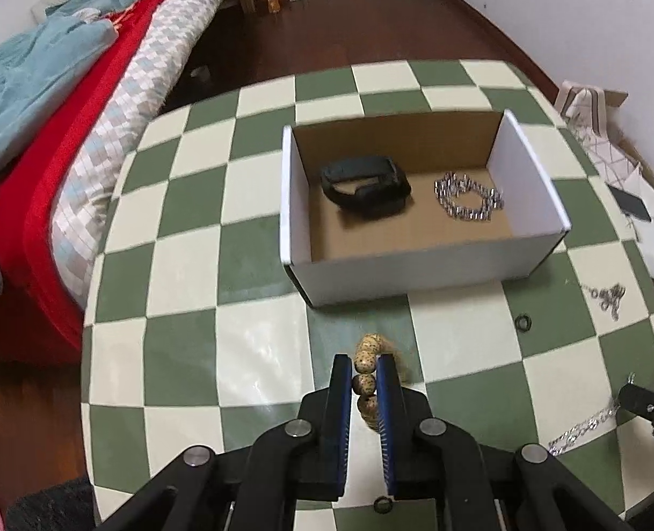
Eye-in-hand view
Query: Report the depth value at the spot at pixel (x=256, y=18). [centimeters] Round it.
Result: About 154 cm.
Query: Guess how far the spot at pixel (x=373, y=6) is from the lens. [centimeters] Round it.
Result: Estimated at 143 cm.
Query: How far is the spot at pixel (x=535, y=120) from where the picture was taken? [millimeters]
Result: 300 mm from the camera.
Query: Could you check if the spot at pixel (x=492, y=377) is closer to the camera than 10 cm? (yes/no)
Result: no
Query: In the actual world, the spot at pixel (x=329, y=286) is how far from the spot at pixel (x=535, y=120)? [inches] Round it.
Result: Roughly 12 in.
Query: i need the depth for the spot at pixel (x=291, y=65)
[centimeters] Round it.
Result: 117 cm.
